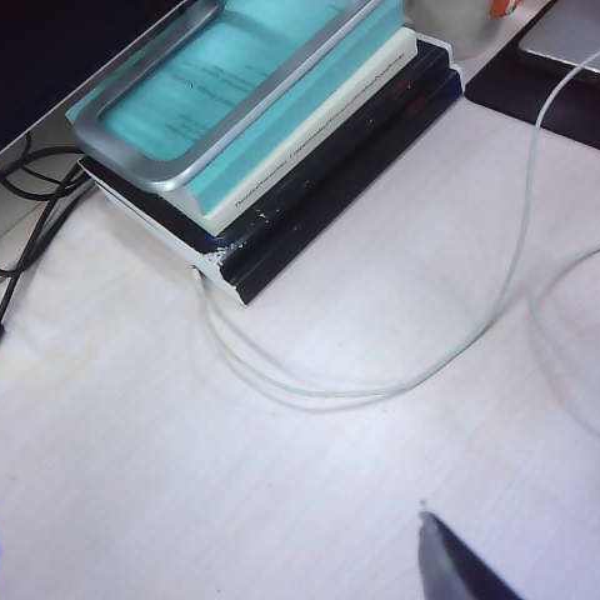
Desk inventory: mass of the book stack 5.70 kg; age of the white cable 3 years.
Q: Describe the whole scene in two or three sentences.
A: A whitish desk fills most of the view, with a stack of books, including a dark one, near the top and a rounded grey frame resting on it. A thin white cable curves across the desk, and black cables hang at the left. Part of a dark screen-like object is at the top left, and a dark pointed tip pokes in at the bottom right.
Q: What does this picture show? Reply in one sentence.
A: A pale desk with a stack of books under a grey metal frame, some cables, and a dark pointed gripper tip at the lower right.
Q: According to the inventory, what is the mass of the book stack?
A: 5.70 kg
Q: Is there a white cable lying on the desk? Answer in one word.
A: Yes
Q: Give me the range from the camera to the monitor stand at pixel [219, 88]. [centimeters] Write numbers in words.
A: forty-eight centimetres
